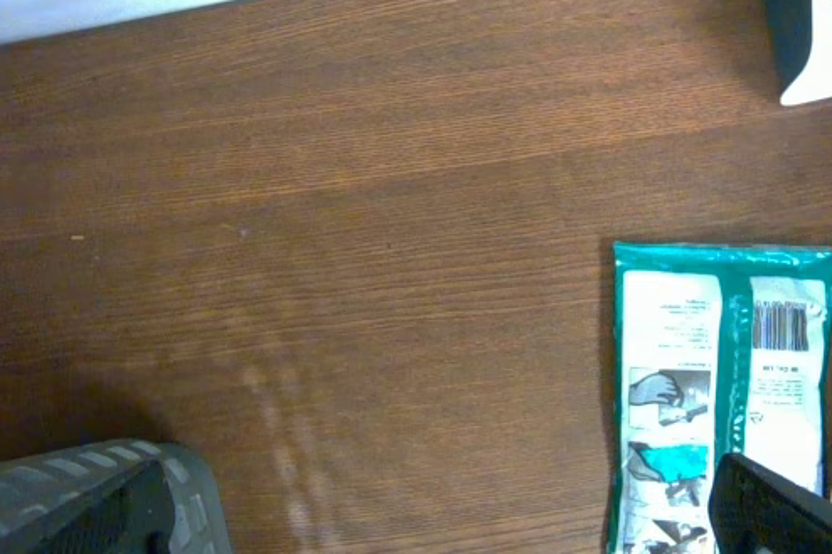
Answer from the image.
After a 600 mm push forward along its pointing axis, is the end effector still shy of the barcode? Return a boolean.
Answer: false
How deep is the green packet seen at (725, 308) relative to the fingertips, in the gripper's pointing direction?
Answer: Approximately 236 mm.
To grab the green packet, do I steer left or right?
Answer: Confirmed: right.
To get my fingers lined up with the barcode, which way and how far do I move sideways?
Answer: Just about 211 mm to the right.
